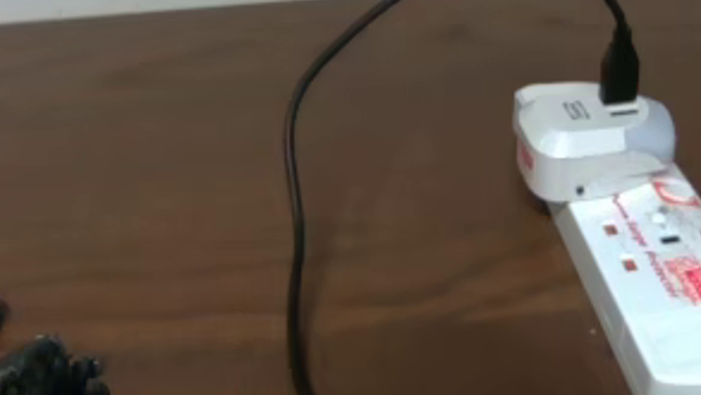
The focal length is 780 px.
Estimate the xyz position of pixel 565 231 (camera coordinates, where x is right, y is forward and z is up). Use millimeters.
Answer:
(98, 348, -15)

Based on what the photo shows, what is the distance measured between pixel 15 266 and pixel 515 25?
0.350 meters

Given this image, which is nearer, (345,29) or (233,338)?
(233,338)

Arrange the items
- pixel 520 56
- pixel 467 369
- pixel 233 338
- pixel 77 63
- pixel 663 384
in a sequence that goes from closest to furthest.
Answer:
1. pixel 663 384
2. pixel 467 369
3. pixel 233 338
4. pixel 520 56
5. pixel 77 63

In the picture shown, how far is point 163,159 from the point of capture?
0.441 meters

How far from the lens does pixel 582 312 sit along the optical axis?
319 millimetres

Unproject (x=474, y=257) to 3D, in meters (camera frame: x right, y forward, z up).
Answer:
(0.057, 0.352, -0.027)

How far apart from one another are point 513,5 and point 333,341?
340 mm

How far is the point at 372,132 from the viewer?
0.442 meters

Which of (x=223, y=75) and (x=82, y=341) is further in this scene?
(x=223, y=75)

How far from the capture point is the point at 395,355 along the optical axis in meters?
0.313

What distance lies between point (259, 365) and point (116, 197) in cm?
14.6

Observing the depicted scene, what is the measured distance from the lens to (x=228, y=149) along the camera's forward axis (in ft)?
1.449

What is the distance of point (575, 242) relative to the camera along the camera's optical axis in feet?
1.106

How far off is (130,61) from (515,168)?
28.2cm

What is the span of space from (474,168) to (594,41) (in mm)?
171

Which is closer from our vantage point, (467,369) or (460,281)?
(467,369)

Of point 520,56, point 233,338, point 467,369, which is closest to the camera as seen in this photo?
point 467,369

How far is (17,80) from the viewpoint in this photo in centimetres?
52.8

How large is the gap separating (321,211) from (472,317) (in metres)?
0.101

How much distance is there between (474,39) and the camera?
1.727ft

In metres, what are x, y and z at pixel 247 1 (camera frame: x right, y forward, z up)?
(-0.079, 0.602, 0.153)

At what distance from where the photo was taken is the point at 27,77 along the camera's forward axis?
1.740ft
